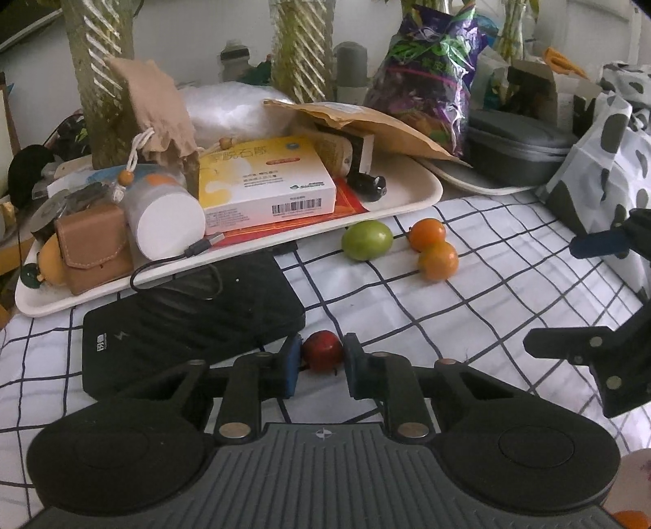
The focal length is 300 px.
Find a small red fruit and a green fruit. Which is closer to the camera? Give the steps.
Small red fruit: pixel (322, 350), depth ≈ 14.8 cm
Green fruit: pixel (366, 240), depth ≈ 21.0 cm
Depths: 14.8 < 21.0
Closer: small red fruit
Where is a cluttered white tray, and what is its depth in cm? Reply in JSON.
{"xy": [427, 195], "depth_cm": 26.9}
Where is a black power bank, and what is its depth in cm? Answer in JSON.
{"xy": [191, 326], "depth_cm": 16.5}
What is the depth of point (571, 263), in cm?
22.8
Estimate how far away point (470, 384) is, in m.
0.081
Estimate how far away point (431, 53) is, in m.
0.259
